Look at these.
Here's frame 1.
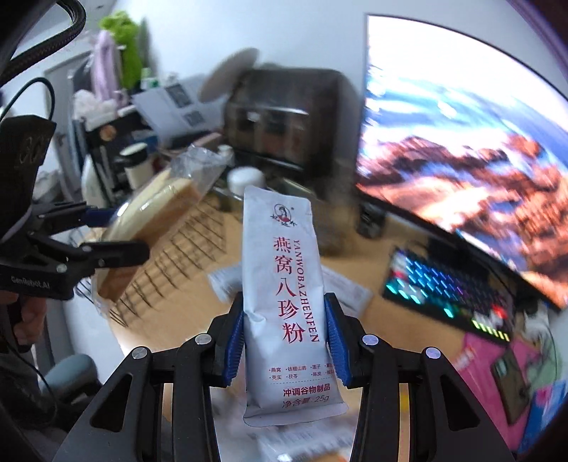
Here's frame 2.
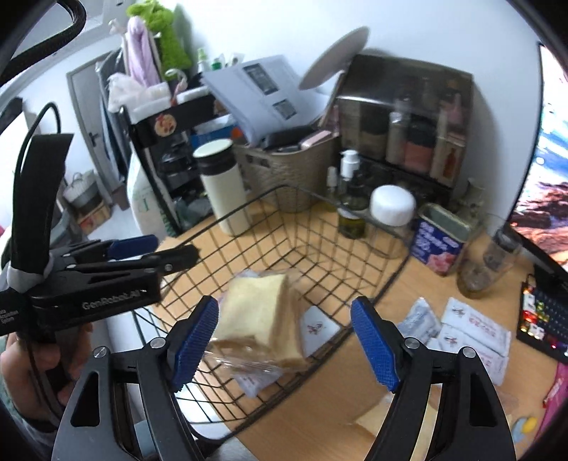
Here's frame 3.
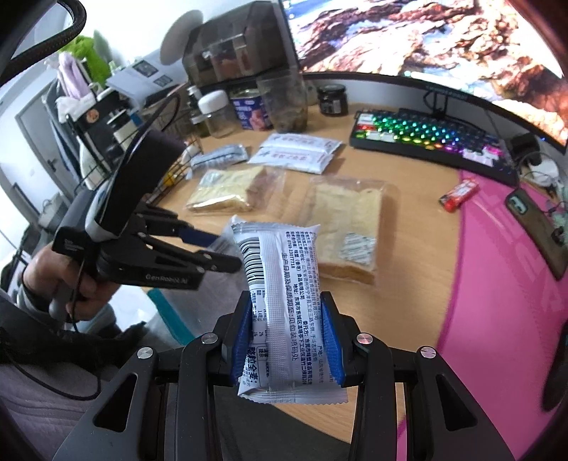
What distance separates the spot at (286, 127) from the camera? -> 376mm
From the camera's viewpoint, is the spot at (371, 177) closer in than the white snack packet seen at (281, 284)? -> Nope
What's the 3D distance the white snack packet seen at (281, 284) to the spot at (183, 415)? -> 79mm
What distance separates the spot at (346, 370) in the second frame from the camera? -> 225mm
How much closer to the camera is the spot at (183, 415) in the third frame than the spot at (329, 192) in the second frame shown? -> 384mm
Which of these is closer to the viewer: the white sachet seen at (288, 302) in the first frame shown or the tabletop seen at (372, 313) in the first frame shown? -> The white sachet
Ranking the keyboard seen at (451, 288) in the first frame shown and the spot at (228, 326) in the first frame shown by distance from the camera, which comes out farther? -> The keyboard seen at (451, 288) in the first frame shown
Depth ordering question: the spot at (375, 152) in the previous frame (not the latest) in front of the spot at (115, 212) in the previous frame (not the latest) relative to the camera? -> Yep
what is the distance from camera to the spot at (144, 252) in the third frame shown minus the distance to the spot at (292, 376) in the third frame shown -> 39mm
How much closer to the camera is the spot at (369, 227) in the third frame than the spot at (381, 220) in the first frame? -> 196mm
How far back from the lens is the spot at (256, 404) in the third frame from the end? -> 80mm
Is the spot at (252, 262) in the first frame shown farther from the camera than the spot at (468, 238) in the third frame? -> Nope
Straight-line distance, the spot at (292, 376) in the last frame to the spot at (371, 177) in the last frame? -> 257mm
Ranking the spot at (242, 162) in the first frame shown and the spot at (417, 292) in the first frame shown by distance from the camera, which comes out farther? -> The spot at (242, 162) in the first frame shown
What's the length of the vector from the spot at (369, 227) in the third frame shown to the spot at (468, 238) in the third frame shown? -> 125mm
